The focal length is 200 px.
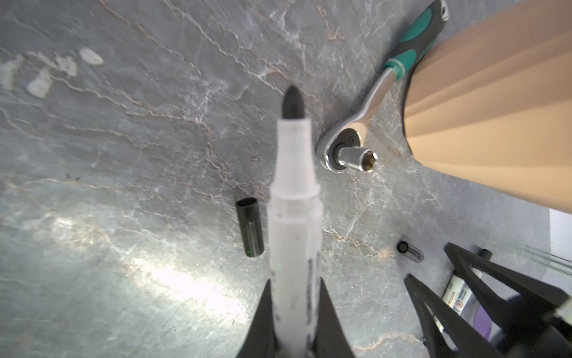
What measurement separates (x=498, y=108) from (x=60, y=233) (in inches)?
9.57

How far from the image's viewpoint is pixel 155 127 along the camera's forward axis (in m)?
0.10

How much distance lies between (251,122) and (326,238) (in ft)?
0.35

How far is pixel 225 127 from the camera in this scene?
0.389 ft

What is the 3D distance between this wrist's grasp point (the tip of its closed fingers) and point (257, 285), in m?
0.07

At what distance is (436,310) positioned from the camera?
0.17 metres

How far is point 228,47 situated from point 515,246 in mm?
602

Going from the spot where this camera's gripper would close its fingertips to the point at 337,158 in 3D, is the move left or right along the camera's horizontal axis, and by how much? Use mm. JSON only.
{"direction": "right", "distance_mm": 33}

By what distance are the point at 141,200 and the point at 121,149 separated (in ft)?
0.08

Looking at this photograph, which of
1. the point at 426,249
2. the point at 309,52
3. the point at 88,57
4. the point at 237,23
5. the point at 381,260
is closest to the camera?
the point at 88,57

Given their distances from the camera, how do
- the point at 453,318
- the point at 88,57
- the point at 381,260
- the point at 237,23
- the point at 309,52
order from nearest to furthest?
the point at 88,57
the point at 237,23
the point at 309,52
the point at 453,318
the point at 381,260

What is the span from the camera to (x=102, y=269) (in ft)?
0.34

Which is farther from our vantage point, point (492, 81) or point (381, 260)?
point (381, 260)

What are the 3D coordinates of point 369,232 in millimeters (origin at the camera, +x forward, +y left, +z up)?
(194, -76, -51)

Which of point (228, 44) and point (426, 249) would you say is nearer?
point (228, 44)

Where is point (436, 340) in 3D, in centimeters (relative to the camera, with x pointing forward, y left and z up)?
(18.1, -13.2, -13.8)

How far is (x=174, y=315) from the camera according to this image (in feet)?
0.42

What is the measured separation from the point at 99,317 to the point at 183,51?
0.459ft

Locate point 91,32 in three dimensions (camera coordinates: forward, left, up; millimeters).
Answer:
(87, 86, 58)

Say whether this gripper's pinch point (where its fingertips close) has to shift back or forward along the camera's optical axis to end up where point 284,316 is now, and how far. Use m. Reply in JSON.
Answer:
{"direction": "back", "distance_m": 0.041}

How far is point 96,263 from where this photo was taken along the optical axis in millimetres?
104

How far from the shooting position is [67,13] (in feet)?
0.27

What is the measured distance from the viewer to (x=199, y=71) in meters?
0.11

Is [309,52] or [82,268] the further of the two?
[309,52]

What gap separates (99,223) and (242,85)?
10.1 cm

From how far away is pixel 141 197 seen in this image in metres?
0.11

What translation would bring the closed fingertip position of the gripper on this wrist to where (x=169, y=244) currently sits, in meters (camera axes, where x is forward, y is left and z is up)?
(0.023, 0.069, 0.013)
